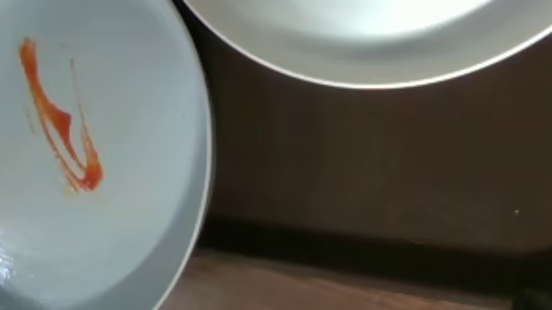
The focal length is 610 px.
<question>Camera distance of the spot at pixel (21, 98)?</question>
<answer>28.0 centimeters</answer>
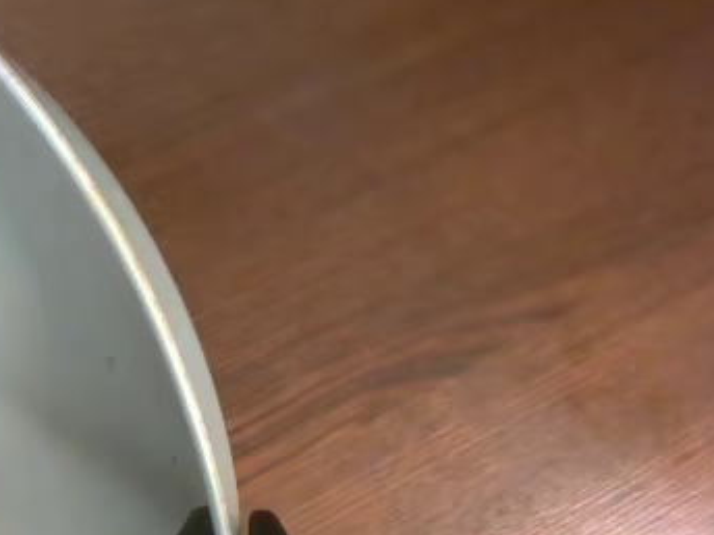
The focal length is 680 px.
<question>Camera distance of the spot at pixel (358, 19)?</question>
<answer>33.5 centimeters</answer>
